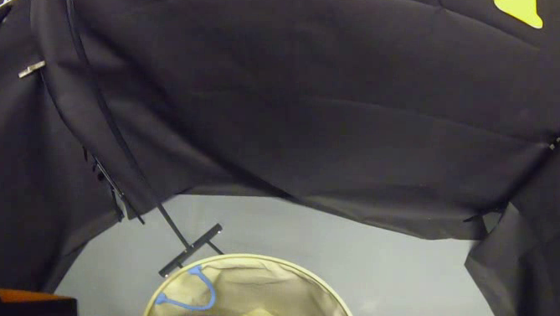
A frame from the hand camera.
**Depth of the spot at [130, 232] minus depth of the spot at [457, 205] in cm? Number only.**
18.4

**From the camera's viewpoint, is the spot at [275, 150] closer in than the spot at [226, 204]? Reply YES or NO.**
YES.

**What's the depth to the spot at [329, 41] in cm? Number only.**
60.1

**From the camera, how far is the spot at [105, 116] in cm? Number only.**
78.0

